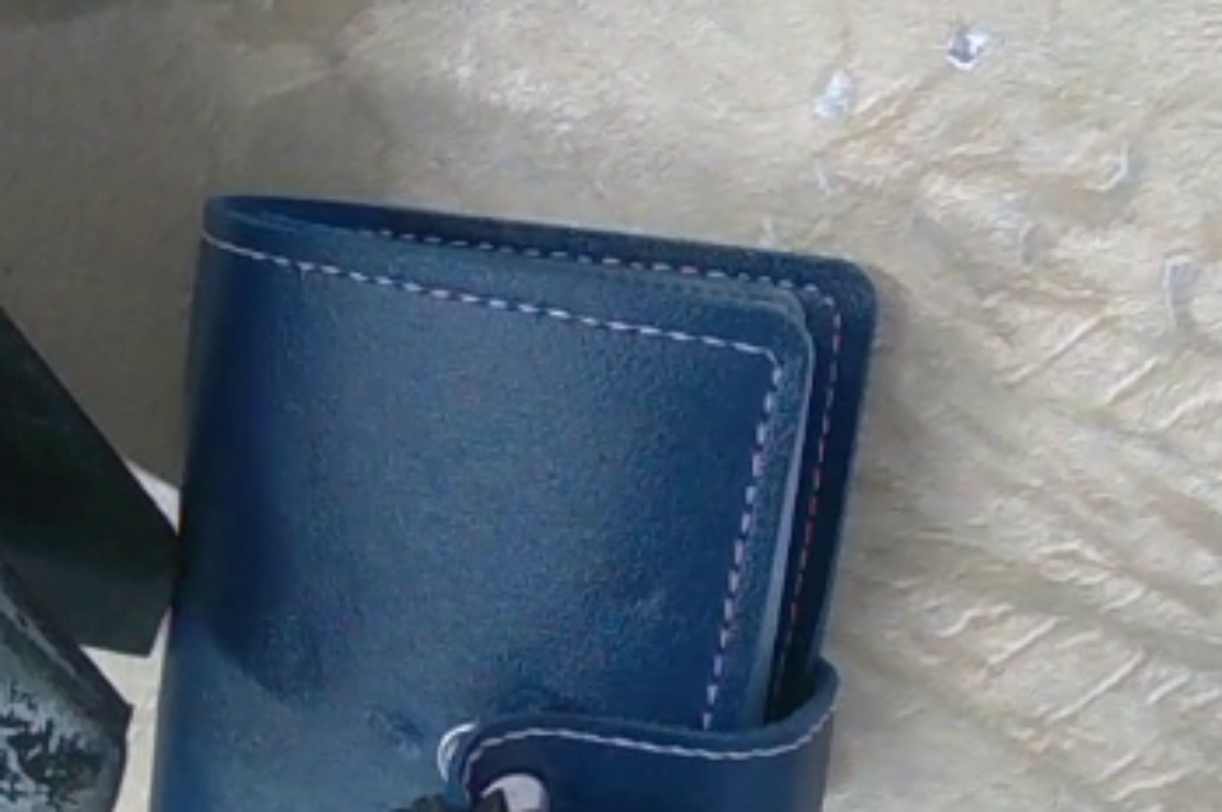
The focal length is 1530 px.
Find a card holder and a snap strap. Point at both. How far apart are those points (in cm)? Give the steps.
Card holder: at (491, 512), depth ≈ 15.3 cm
Snap strap: at (698, 775), depth ≈ 15.1 cm
Gap in the image plane ≈ 3.3 cm
Depth gap = 15.3 - 15.1 = 0.2 cm
Straight-line distance = √(gap in the image plane² + depth gap²) = √(3.3² + 0.2²) = 3.3 cm
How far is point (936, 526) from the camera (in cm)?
16.7
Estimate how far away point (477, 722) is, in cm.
15.8
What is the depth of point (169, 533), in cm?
17.5
